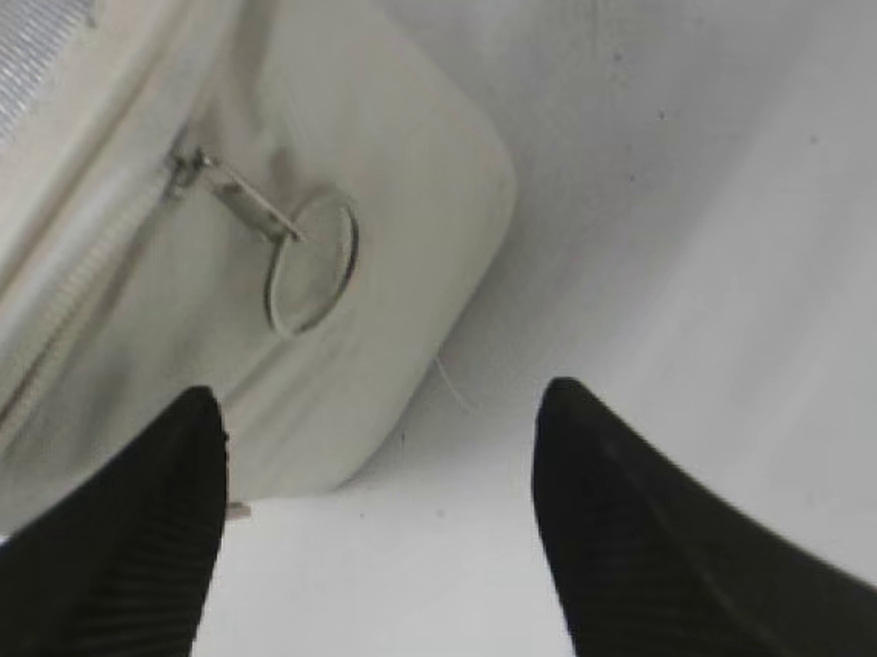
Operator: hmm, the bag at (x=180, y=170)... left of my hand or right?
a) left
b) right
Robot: a) left
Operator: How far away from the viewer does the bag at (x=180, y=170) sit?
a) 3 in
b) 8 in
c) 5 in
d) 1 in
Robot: c) 5 in
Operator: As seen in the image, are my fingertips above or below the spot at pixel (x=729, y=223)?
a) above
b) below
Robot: b) below
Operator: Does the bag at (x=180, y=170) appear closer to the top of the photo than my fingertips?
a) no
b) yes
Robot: b) yes
